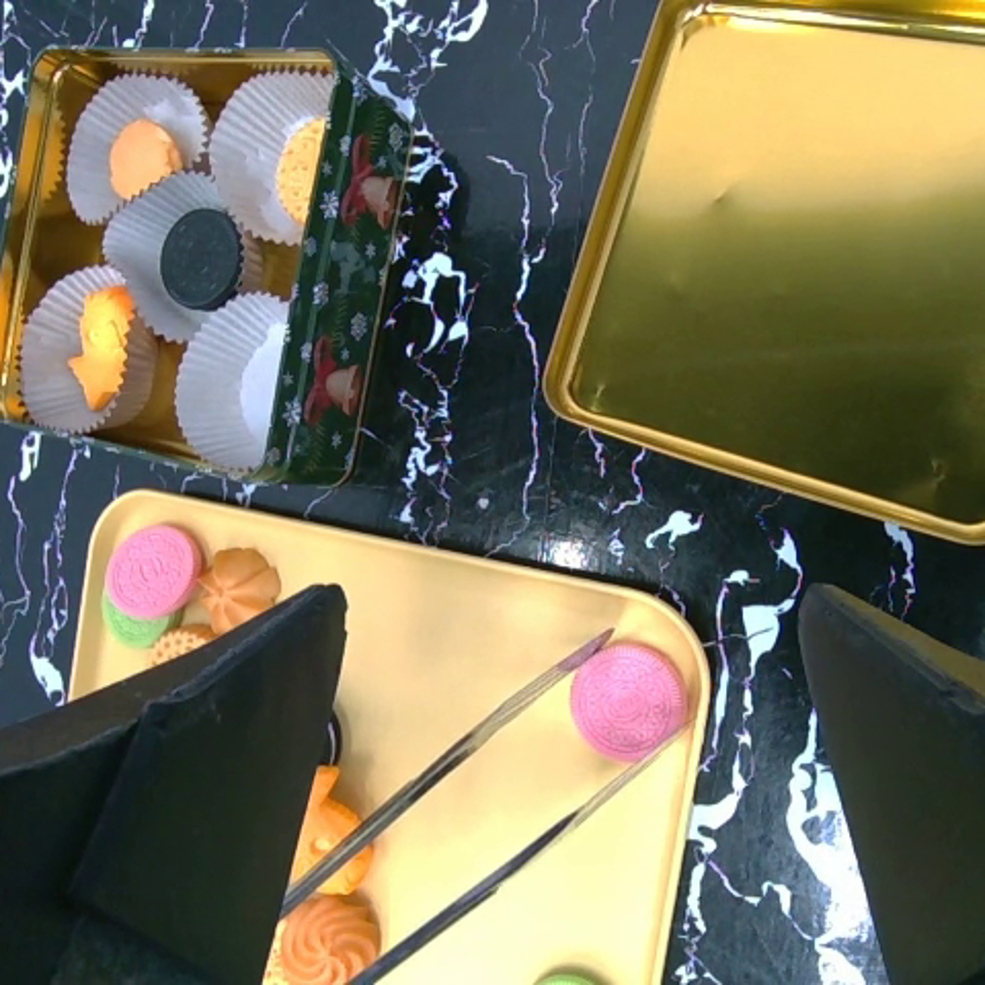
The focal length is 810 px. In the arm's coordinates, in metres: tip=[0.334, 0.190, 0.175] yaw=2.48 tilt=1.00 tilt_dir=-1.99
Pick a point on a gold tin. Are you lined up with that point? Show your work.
Gold tin: at (335, 267)
Going straight down, the gripper lands at: (725, 585)
Error right in the image ≈ -0.143 m
Error up in the image ≈ 0.127 m
Image right, in the arm's axes = (cos(yaw), sin(yaw)) = (cos(2.48), sin(2.48)) = (-0.789, 0.614)
Image up, in the arm's axes = (-sin(yaw), cos(yaw)) = (-0.614, -0.789)
Move = error right * image right + error up * image up = -0.143 * (-0.789, 0.614) + 0.127 * (-0.614, -0.789) = (0.035, -0.188) m
New position = tip + move = (0.334, 0.190) + (0.035, -0.188) = (0.369, 0.002) m
Distance to move = sqrt(0.035^2 + (-0.188)^2) = 0.191 m
Lined up (within 0.02 m)? 0.191 >= 0.02, so no
